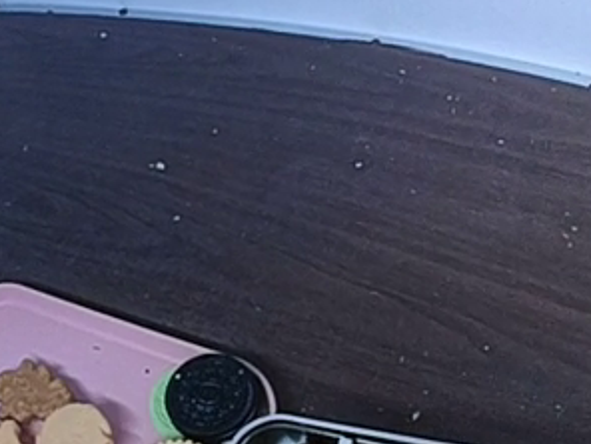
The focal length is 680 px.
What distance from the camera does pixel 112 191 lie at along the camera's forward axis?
45.8 cm

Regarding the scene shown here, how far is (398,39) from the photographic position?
1.804 feet

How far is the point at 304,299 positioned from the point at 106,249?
5.35 inches

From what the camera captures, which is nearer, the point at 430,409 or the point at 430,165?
the point at 430,409

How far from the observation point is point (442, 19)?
521mm

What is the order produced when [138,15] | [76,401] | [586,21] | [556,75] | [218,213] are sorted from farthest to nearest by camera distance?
[138,15], [556,75], [586,21], [218,213], [76,401]

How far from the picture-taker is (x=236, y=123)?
19.20 inches

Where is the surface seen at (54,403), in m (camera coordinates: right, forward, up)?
(-0.126, 0.332, -0.095)

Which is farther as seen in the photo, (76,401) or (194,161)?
(194,161)

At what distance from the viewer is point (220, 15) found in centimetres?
62.0

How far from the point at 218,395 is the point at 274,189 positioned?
16.1 centimetres

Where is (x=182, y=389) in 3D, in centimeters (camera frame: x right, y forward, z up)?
(-5.5, 32.1, -8.1)

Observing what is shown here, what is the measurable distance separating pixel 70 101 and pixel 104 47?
7.9 cm

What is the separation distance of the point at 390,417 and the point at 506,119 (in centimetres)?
23.4

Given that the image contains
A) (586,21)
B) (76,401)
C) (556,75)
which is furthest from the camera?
(556,75)

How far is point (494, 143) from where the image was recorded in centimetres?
44.0

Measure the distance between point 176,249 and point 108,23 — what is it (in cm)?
31.7

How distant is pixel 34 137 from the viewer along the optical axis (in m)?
0.52

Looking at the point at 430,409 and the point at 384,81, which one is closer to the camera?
the point at 430,409

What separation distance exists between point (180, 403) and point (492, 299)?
175mm

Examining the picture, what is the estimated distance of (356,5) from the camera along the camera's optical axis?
0.55m

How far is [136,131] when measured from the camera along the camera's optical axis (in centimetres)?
50.1

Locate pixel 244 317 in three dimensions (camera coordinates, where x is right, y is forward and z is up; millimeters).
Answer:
(-28, 373, -53)
